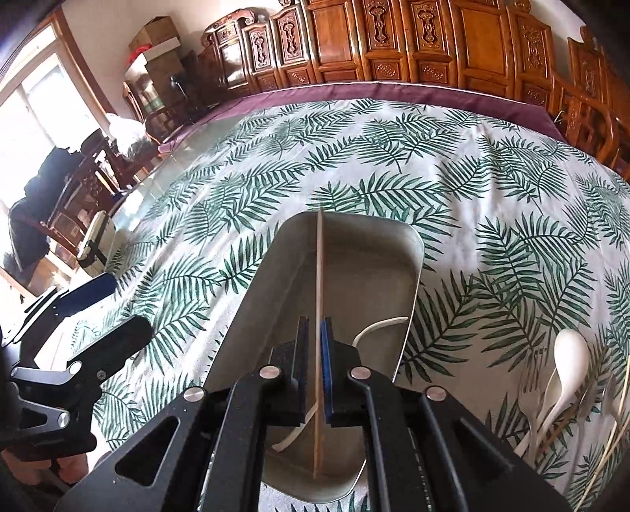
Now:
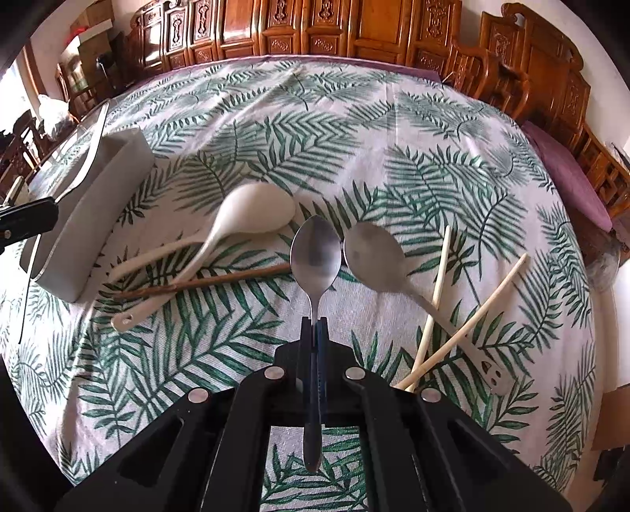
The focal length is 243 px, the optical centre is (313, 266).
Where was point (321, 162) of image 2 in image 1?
[580, 301]
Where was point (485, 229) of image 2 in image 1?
out of view
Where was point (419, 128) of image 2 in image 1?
[608, 240]
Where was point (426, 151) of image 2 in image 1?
[618, 274]
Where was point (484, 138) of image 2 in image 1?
out of view
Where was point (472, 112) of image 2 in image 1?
[617, 195]
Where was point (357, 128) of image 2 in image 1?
[584, 249]
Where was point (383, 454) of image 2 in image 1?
on the gripper
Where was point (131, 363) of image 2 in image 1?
out of view
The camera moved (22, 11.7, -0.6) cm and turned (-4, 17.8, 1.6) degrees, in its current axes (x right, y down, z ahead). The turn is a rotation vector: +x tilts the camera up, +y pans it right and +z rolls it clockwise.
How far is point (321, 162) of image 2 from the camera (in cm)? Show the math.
Same point in image 1: (580, 301)
Lens distortion: too large to triangulate
Depth by eye ≈ 21.7 cm
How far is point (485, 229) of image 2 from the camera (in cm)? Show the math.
Same point in image 1: out of view, so can't triangulate
Depth by eye ≈ 18.1 cm
